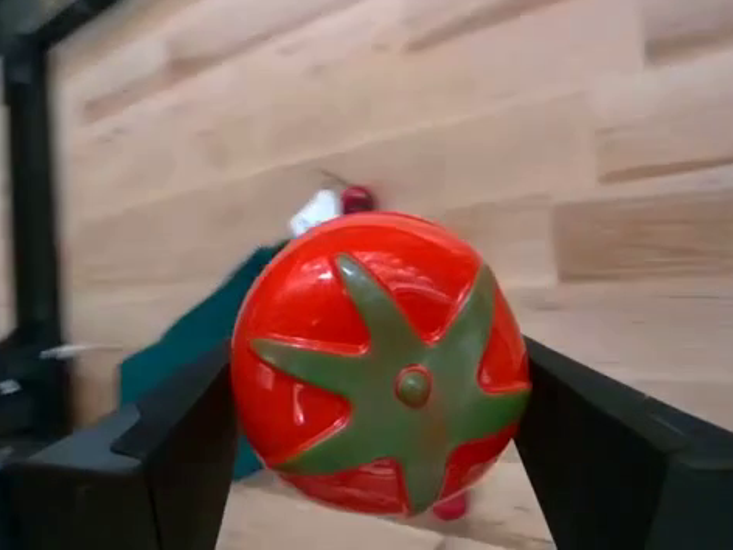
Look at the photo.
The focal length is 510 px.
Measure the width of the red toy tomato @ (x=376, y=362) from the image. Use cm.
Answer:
5.0 centimetres, roughly.
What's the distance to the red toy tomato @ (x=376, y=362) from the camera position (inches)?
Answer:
I'd estimate 3.0 inches.
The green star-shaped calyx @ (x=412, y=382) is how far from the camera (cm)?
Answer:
Looks like 7.6 centimetres.
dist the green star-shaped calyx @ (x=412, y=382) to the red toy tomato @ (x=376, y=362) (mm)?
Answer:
approx 6 millimetres
